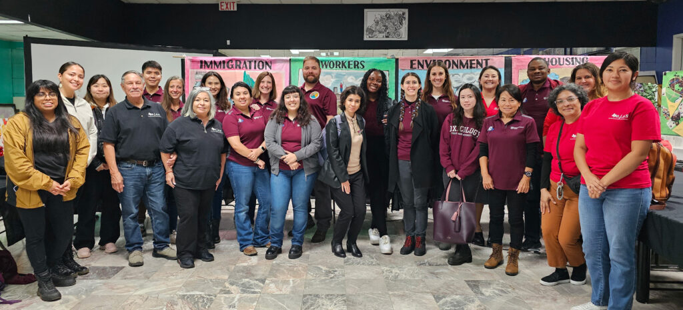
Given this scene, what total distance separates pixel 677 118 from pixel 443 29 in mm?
3916

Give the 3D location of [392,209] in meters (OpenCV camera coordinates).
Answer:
(0.56, 0.59, 4.52)

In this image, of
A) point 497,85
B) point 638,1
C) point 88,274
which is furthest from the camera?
point 638,1

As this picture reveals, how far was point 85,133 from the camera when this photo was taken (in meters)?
3.29

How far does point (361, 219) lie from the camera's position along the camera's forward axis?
3.71 meters

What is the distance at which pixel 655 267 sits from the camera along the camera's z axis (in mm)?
3152

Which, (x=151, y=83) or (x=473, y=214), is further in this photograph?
(x=151, y=83)

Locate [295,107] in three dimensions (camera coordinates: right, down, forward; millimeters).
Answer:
(-395, -415, 3568)

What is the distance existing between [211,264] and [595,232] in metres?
2.83

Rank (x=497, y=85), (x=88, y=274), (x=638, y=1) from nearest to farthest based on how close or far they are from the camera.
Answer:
1. (x=88, y=274)
2. (x=497, y=85)
3. (x=638, y=1)

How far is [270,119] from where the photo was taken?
11.8ft

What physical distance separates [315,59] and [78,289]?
2.87 m

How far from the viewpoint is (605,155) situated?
221 centimetres

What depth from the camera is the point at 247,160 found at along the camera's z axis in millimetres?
3629

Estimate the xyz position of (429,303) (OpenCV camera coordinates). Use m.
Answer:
(0.58, 0.98, 2.72)

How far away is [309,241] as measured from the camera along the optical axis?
13.8 ft

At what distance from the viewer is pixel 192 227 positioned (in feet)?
11.1

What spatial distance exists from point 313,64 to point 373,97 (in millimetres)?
744

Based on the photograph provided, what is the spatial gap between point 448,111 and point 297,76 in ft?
7.94

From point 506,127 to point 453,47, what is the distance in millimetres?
4675

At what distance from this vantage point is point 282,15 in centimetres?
739

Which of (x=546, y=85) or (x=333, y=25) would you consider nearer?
(x=546, y=85)

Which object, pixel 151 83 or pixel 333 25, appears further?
pixel 333 25
